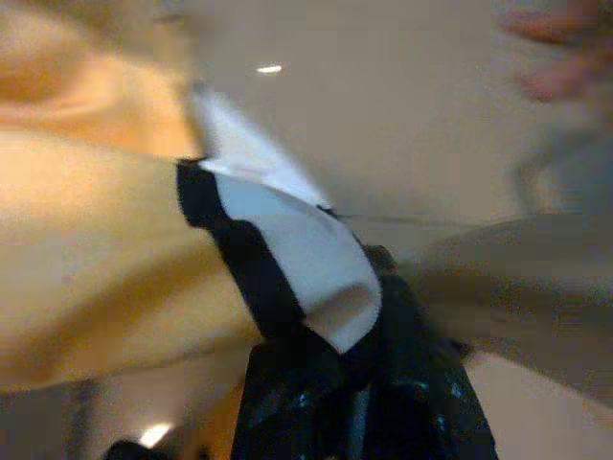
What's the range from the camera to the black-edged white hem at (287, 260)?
Around 6.0 cm.
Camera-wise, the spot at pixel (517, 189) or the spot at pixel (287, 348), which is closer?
The spot at pixel (287, 348).
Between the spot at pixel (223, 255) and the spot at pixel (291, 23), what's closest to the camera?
The spot at pixel (223, 255).
